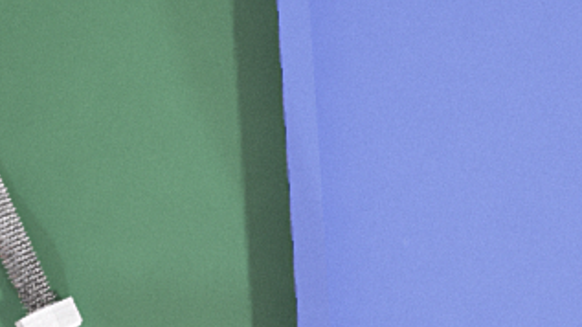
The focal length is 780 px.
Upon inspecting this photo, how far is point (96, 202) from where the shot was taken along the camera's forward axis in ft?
0.475

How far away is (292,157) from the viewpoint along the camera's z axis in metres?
0.136

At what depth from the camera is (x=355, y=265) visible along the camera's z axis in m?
0.142

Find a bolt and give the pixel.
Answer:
(21, 263)

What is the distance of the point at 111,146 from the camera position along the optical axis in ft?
0.478

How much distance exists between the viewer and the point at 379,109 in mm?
144

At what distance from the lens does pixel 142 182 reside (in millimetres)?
145
